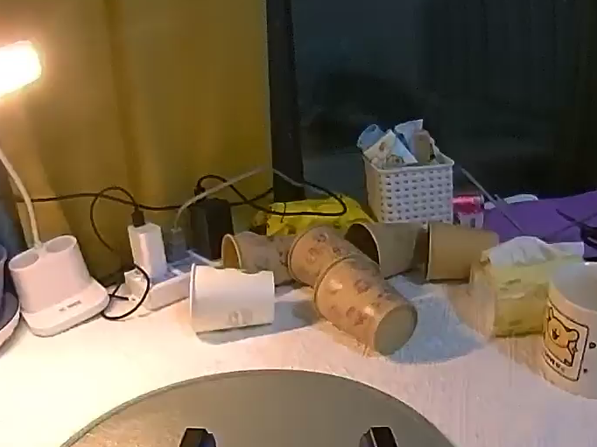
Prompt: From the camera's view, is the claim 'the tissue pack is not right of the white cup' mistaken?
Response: yes

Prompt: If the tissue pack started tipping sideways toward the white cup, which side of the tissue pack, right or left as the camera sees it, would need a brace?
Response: left

